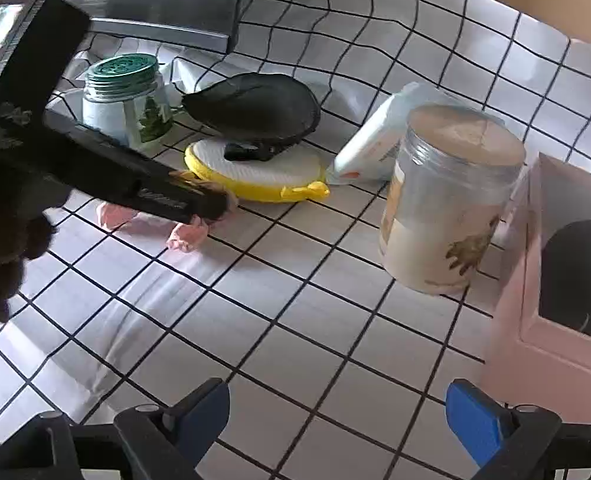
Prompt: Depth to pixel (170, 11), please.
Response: 36.0 centimetres

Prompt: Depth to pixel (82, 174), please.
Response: 17.2 centimetres

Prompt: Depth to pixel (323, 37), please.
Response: 40.5 centimetres

